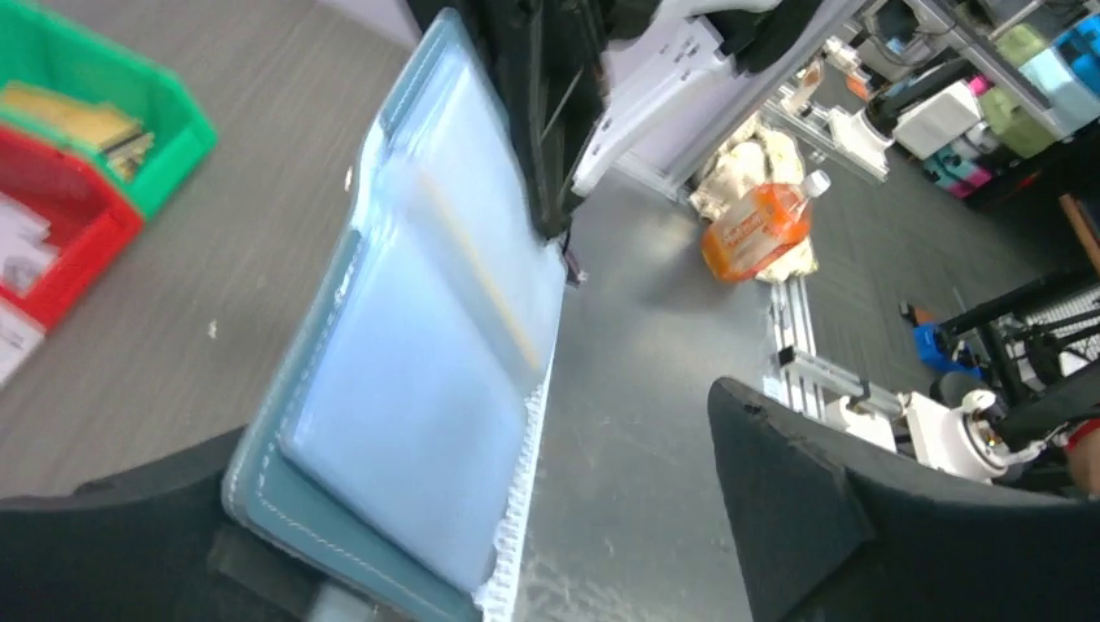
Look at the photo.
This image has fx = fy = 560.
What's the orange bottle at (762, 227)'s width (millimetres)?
99
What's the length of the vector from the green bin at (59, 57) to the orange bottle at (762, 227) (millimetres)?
804
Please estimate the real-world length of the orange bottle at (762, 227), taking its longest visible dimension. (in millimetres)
206
